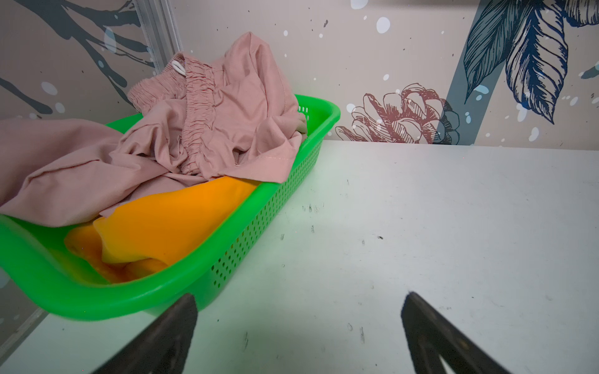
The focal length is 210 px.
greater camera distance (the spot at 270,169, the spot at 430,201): spot at 430,201
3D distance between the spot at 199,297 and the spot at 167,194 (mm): 82
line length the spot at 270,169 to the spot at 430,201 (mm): 262
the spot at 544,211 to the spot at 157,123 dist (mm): 513
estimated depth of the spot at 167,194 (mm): 169
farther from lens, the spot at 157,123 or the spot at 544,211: spot at 544,211
